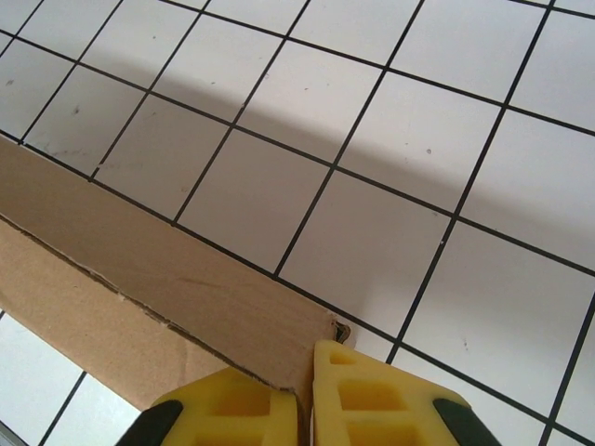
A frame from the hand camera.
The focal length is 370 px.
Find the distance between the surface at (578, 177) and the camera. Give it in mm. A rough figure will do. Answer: 260 mm
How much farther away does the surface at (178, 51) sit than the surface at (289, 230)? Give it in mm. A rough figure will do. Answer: 71 mm
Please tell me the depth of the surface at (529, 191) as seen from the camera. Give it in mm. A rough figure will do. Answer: 263 mm
